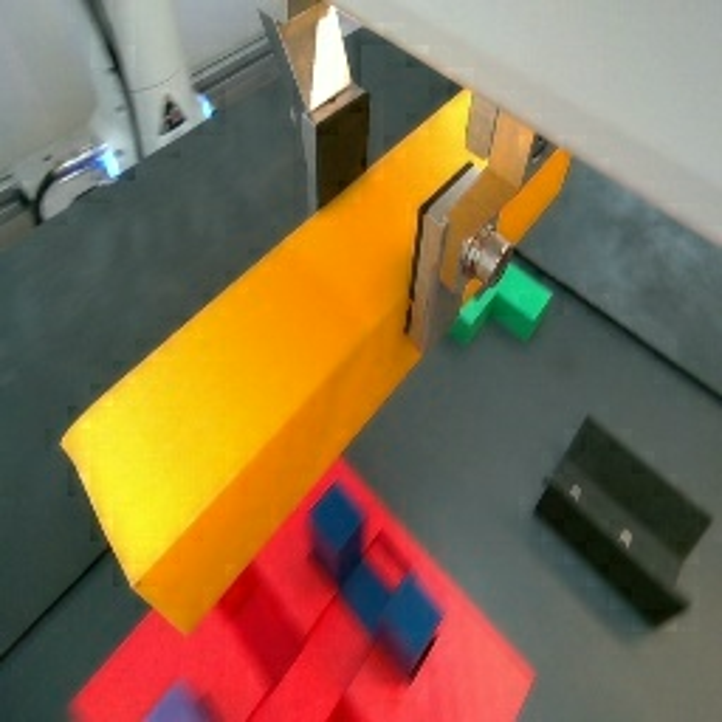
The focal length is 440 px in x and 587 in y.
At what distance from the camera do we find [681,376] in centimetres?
50.4

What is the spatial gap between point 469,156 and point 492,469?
0.32 metres

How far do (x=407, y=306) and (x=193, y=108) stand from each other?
1.720 feet

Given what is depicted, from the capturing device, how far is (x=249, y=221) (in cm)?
47.2

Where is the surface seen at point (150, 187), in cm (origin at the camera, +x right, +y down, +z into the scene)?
(-19.1, -12.6, 41.6)

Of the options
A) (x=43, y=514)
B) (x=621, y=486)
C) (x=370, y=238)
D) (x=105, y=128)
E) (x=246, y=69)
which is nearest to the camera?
(x=370, y=238)

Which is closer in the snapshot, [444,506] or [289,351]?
[289,351]

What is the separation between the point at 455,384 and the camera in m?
0.50

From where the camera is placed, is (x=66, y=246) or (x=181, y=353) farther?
(x=66, y=246)

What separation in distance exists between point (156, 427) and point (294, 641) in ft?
0.85

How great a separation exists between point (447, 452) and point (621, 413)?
7.93 inches

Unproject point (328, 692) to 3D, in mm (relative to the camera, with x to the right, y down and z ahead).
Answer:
(-17, 177, 315)

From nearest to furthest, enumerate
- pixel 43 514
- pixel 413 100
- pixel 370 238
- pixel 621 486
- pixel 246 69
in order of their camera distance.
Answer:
pixel 370 238 < pixel 43 514 < pixel 621 486 < pixel 413 100 < pixel 246 69

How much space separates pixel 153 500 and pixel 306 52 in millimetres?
107

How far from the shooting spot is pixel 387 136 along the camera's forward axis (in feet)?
1.89

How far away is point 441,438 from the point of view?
0.46 meters

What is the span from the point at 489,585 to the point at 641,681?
0.13 meters

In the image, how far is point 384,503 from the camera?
42.9 centimetres

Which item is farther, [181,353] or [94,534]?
[94,534]

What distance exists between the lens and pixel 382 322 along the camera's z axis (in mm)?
140

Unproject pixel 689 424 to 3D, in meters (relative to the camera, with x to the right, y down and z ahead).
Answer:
(0.365, 0.049, 0.474)

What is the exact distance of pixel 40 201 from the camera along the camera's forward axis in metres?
0.60

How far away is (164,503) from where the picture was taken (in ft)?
0.36
